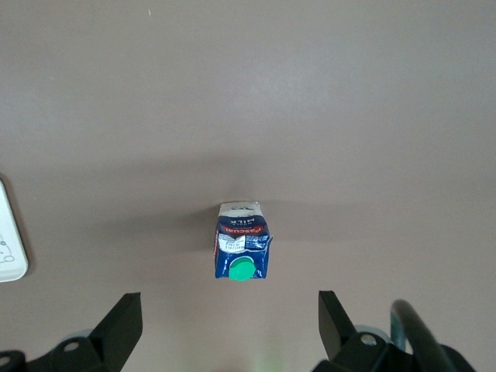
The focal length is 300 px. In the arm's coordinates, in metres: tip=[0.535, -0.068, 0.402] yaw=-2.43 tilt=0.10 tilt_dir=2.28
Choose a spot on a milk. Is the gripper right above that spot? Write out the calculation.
Milk: at (242, 249)
Where the gripper would land: (241, 173)
Offset right in the image ≈ 0.004 m
Offset up in the image ≈ -0.064 m
Image right, in the arm's axes = (cos(yaw), sin(yaw)) = (cos(-2.43), sin(-2.43)) = (-0.757, -0.653)
Image up, in the arm's axes = (-sin(yaw), cos(yaw)) = (0.653, -0.757)
Move = offset right × image right + offset up × image up = 0.004 × (-0.757, -0.653) + (-0.064) × (0.653, -0.757) = (-0.045, 0.046) m
Goal = tip + move = (0.535, -0.068) + (-0.045, 0.046) = (0.490, -0.022) m
Distance to move = √((-0.045)² + 0.046²) = 0.064 m
Lined up (within 0.02 m)? 0.064 ≥ 0.02, so no
